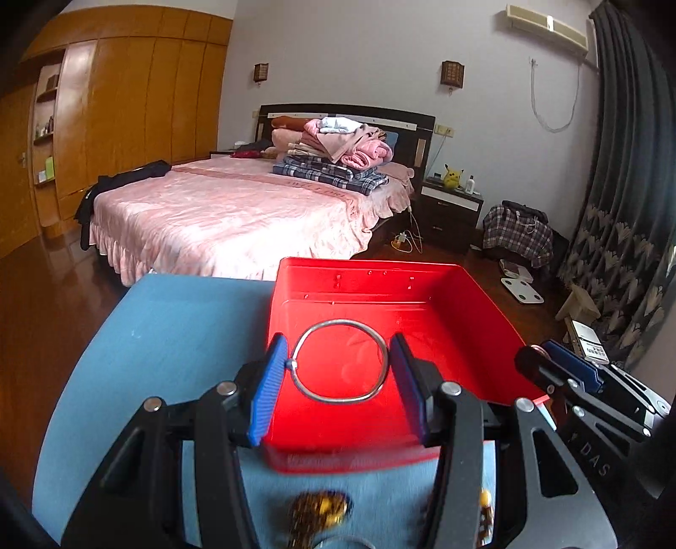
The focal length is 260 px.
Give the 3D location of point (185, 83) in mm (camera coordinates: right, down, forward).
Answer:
(-1901, -2385, 2089)

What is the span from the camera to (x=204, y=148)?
2.871 metres

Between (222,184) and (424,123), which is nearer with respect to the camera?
(222,184)

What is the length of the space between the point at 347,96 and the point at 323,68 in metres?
0.453

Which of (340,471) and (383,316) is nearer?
(340,471)

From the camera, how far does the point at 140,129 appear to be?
6.240 feet

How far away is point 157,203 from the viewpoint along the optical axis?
0.786 meters

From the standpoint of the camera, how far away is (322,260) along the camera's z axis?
31.1cm

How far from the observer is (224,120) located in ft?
9.240

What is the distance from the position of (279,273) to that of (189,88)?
352.4cm

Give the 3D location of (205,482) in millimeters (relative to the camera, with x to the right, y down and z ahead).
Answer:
(-28, 44, 37)

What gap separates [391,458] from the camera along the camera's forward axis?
15.0 cm

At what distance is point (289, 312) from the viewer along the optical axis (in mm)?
322

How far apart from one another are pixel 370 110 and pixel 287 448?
2.525m

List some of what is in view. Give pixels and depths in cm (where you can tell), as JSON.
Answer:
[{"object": "thin silver bangle", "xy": [338, 399]}, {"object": "blue table", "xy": [169, 338], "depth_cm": 25.2}, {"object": "pink bed", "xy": [237, 211], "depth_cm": 76.0}, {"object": "red open box", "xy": [444, 292], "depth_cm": 35.3}, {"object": "wooden wardrobe", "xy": [127, 106]}]

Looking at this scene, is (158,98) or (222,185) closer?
(222,185)

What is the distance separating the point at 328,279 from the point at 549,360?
26.3 centimetres

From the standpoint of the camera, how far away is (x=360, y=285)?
340 millimetres
